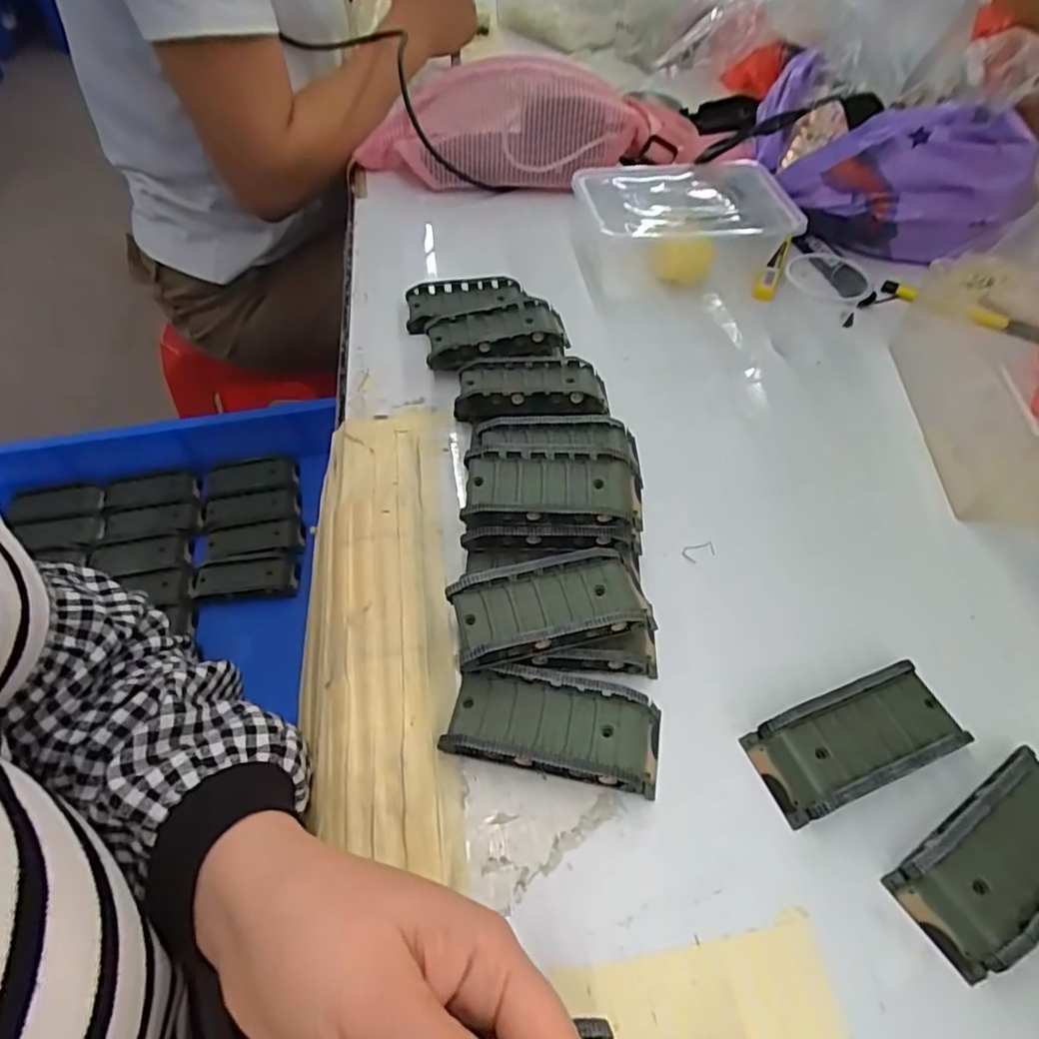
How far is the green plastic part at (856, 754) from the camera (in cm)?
29.4
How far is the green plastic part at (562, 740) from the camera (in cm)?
29.3
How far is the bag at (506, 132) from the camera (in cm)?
60.7
